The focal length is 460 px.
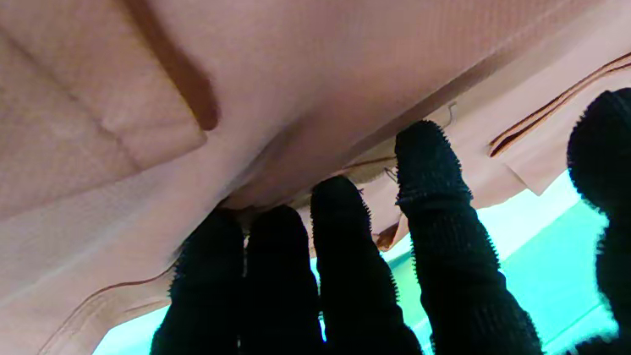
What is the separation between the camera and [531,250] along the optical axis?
33.0 cm

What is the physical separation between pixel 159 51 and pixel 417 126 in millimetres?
76

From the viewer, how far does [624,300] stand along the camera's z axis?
5.9 cm

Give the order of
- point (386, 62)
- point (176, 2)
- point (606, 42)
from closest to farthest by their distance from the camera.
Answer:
point (176, 2) → point (386, 62) → point (606, 42)

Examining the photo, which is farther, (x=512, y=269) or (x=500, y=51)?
(x=512, y=269)

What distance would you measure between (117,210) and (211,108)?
0.119 ft

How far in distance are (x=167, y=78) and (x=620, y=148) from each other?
7.3 cm

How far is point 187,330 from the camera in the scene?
0.104m

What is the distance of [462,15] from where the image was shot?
97 millimetres

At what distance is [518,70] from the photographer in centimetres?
14.3

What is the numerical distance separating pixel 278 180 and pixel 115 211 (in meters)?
0.039

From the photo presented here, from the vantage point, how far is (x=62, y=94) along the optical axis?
0.238ft

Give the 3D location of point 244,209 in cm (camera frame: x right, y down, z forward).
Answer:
(-2.0, 0.9, 13.6)

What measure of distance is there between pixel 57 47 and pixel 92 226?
5.3 cm

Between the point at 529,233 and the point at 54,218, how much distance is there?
0.314 m

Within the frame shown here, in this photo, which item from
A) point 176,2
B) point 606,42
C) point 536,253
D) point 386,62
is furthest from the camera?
point 536,253

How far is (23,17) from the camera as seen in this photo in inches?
2.36

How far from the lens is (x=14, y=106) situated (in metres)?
0.071

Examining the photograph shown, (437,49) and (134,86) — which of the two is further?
(437,49)

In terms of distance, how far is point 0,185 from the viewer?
0.270ft

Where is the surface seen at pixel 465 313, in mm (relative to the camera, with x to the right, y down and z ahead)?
(31, 28, 95)

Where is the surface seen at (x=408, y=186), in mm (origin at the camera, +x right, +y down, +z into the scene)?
(24, 2, 119)
